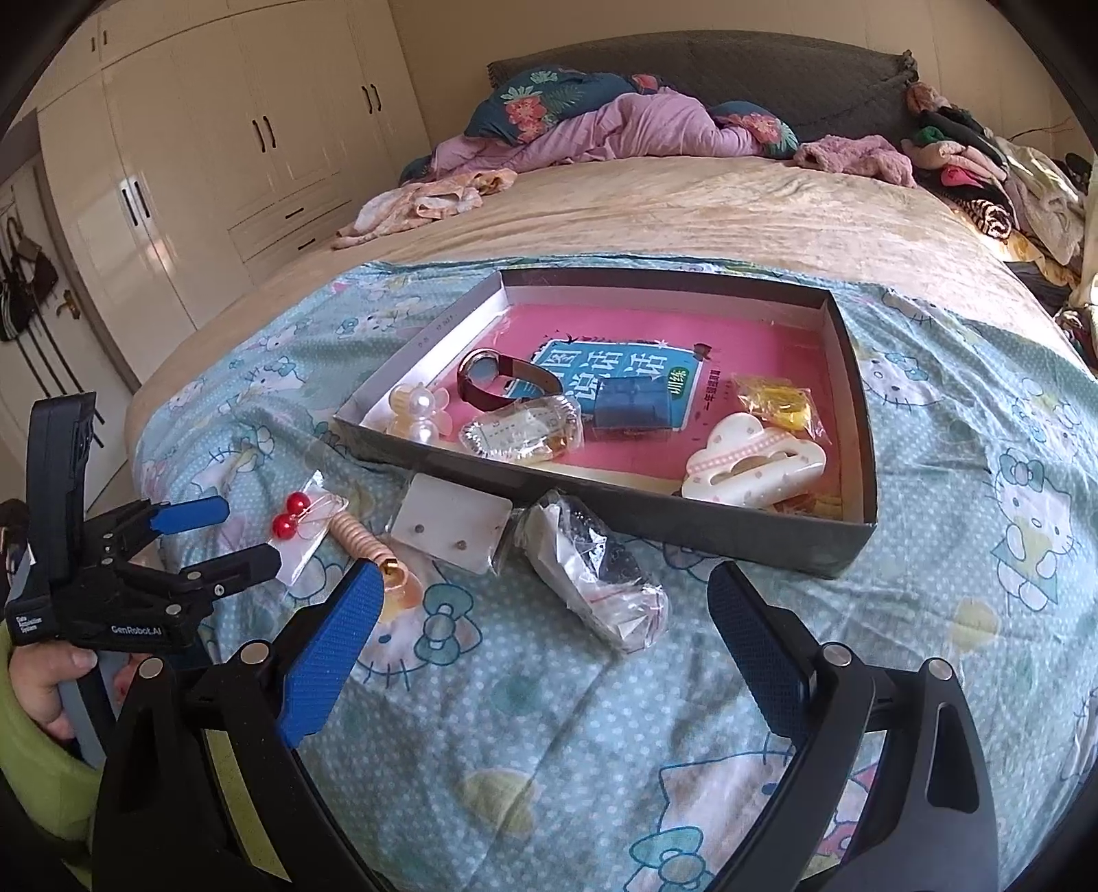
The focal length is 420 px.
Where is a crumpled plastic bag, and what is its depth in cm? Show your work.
Pixel: (594, 577)
Endpoints: (564, 602), (622, 546)
Size in the image = sqrt((622 - 564)^2 + (602 - 546)^2) = 81 px
Actual size: about 3.3 cm
Distance from the camera = focal length * actual size / size in the image = 420 * 3.3 / 81 = 17.1 cm
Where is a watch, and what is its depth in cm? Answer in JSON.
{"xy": [501, 380], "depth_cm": 29.9}
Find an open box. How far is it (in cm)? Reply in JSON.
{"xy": [673, 529], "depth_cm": 17.2}
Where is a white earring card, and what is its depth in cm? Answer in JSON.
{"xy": [453, 532], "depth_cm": 20.5}
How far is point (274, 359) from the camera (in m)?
0.454
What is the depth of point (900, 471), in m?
0.174
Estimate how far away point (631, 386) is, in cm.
22.8
